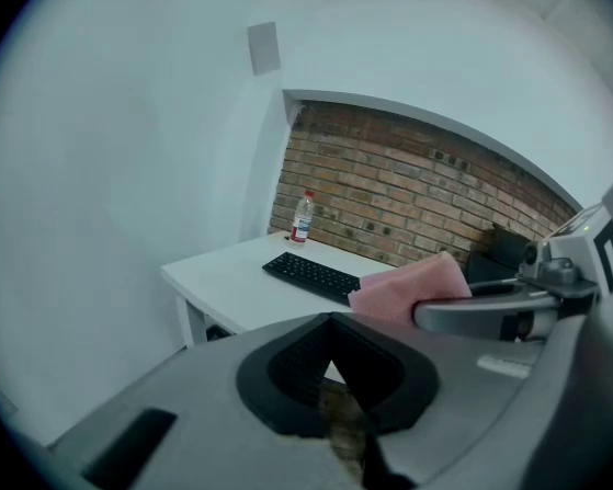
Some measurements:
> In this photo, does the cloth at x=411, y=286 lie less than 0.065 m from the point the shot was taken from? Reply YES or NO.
NO
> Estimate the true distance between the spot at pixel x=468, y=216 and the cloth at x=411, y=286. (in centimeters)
80.6 cm
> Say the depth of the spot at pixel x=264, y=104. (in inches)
22.3 in
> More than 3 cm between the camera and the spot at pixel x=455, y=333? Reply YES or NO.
YES
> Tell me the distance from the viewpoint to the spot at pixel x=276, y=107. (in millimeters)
607 mm
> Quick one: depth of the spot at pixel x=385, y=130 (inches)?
23.6 in
